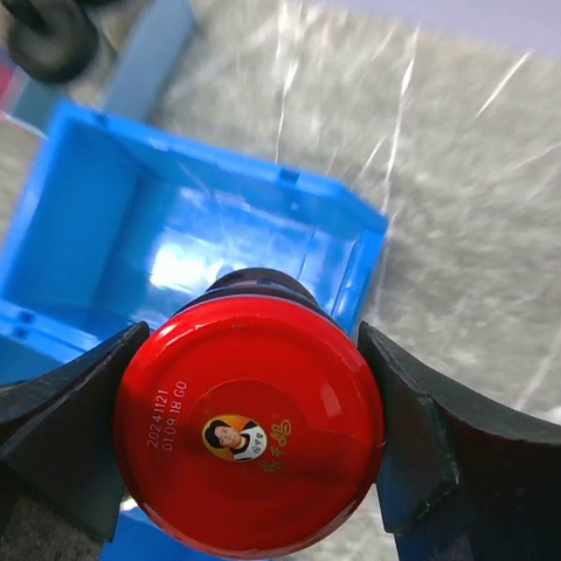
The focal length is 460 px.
gripper aperture needed for the red-lidded jar @ x=250, y=415? Answer: 6.0cm
How far is the blue bin @ x=136, y=213 from where the picture was taken? Answer: 41.2cm
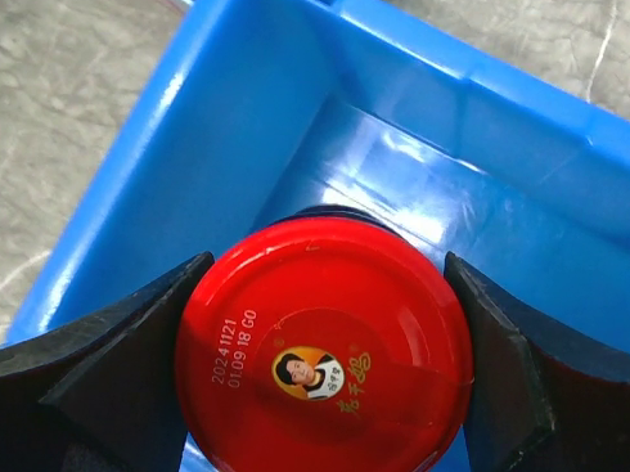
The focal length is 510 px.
How far is the blue bin @ x=297, y=94 from where the picture was taken? Answer: 22.8cm
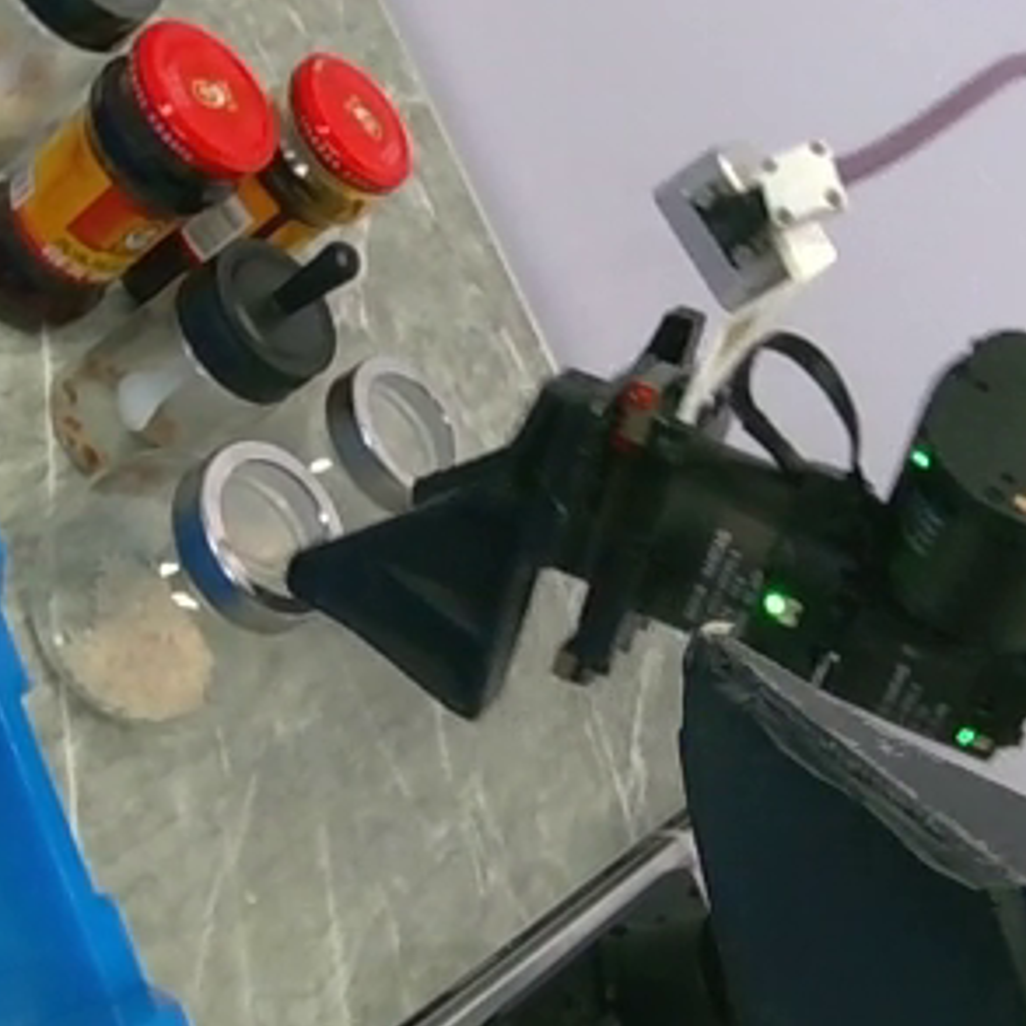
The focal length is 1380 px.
How far is the silver-lidded jar @ x=120, y=583 from where the picture was taken? Answer: 56.1cm
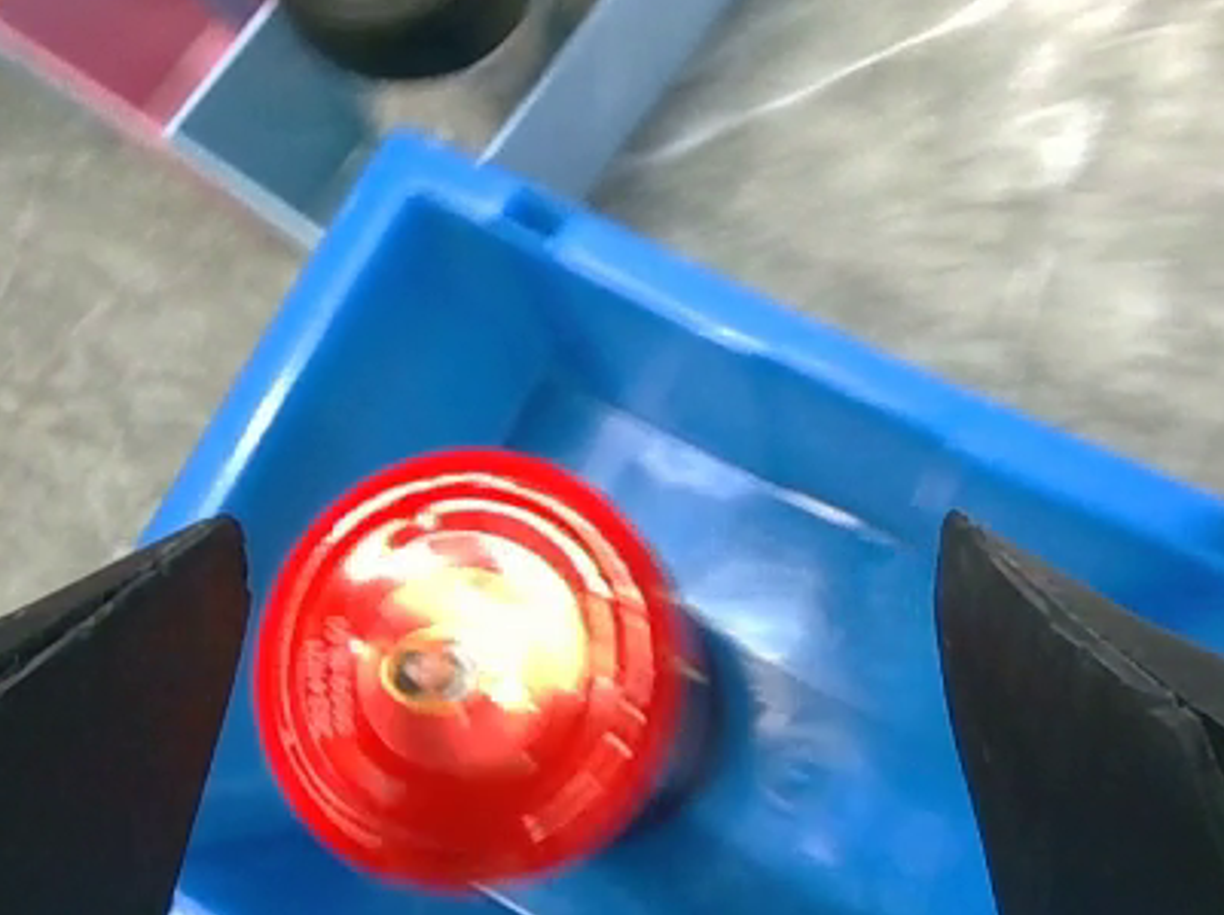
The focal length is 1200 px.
How far is the red-lidded jar @ x=483, y=696 from where the picture was taken? Answer: 17.6cm
